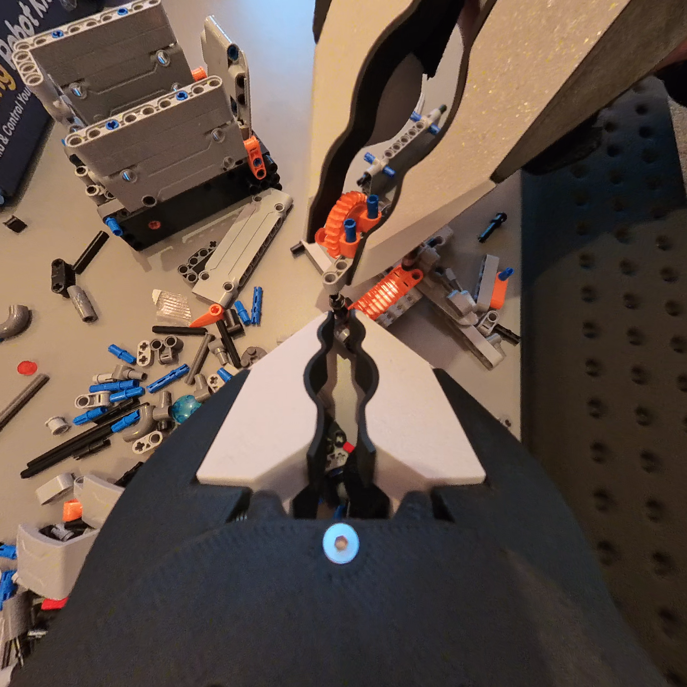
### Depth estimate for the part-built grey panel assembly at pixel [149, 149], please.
That's 0.135m.

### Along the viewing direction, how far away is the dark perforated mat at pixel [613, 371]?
Looks like 0.153m.

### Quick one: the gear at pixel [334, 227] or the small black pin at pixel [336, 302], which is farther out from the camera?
Farther: the small black pin

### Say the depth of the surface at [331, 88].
0.094m.

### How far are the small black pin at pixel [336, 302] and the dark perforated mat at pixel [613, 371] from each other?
Somewhere around 0.151m.

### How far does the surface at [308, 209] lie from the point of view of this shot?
Its depth is about 0.117m.

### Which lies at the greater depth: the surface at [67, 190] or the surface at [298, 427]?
Probably the surface at [67, 190].

